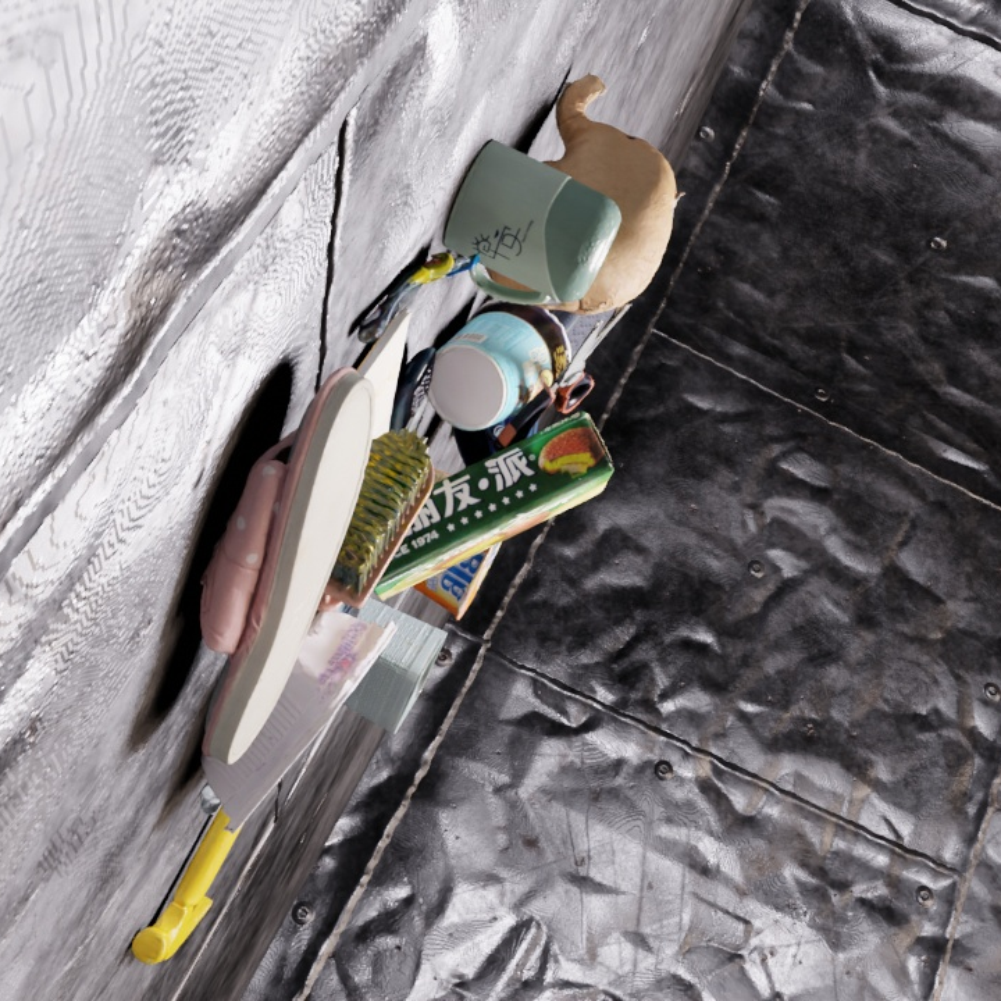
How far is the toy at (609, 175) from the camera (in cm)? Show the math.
Edges: (594, 75), (594, 313)
True span across the line of sight ≈ 19.3 cm
Span in pixels = 313 − 75 = 238 px
Focal length ≈ 1280 px
Distance = focal length × true span ÷ span in pixels = 1280 × 19.3 ÷ 238 = 103.8 cm
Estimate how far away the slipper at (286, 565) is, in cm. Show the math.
Edges: (354, 372), (236, 761)
True span across the line of sight ≈ 23.7 cm
Span in pixels = √((354 − 236)² + (761 − 372)²) = 407 px
Distance = focal length × true span ÷ span in pixels = 1280 × 23.7 ÷ 407 = 74.5 cm
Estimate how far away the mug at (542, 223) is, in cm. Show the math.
Edges: (453, 196), (599, 269)
True span across the line of sight ≈ 11.9 cm
Span in pixels = √((599 − 453)² + (269 − 196)²) = 163 px
Distance = focal length × true span ÷ span in pixels = 1280 × 11.9 ÷ 163 = 93.4 cm
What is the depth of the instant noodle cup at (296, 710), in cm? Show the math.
Edges: (373, 624), (221, 811)
True span across the line of sight ≈ 18.6 cm
Span in pixels = √((373 − 221)² + (811 − 624)²) = 241 px
Distance = focal length × true span ÷ span in pixels = 1280 × 18.6 ÷ 241 = 98.8 cm
